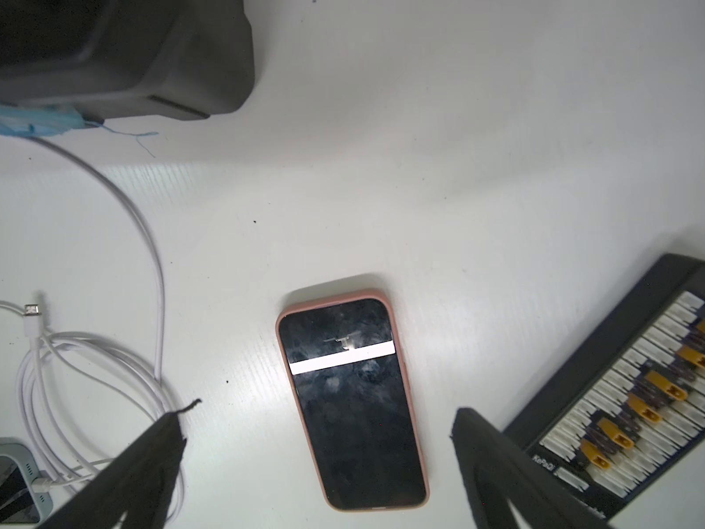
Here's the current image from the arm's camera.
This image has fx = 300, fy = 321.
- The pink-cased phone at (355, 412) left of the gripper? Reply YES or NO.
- NO
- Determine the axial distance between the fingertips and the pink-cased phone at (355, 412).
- approx. 71 millimeters
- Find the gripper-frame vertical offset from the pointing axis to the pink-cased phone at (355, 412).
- down by 82 millimeters
